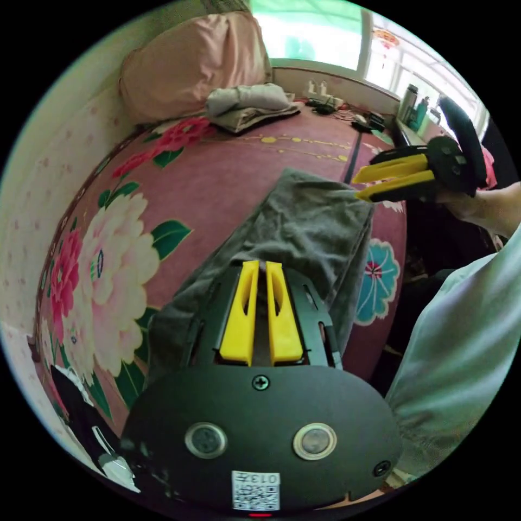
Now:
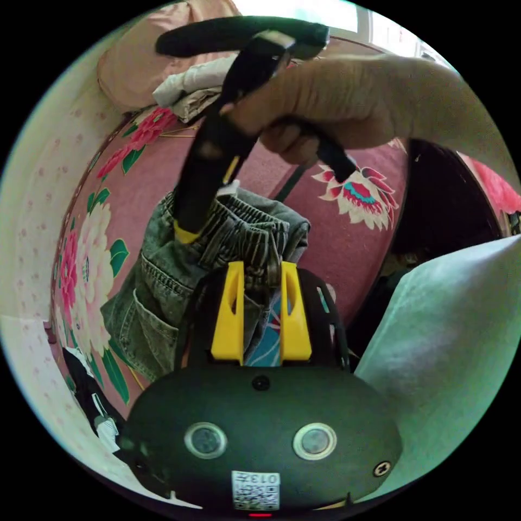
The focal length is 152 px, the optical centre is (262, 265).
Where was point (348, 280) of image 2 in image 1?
[392, 249]
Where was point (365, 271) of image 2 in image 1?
[398, 244]
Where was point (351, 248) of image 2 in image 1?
[388, 231]
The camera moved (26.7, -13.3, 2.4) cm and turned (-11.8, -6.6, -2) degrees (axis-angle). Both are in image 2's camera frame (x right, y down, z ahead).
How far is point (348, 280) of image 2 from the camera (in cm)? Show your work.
Match in image 1: (392, 249)
Lens distortion: too large to triangulate
Estimated depth ≈ 27.5 cm
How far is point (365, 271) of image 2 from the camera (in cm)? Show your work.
Match in image 1: (398, 244)
Lens distortion: too large to triangulate
Estimated depth ≈ 27.3 cm
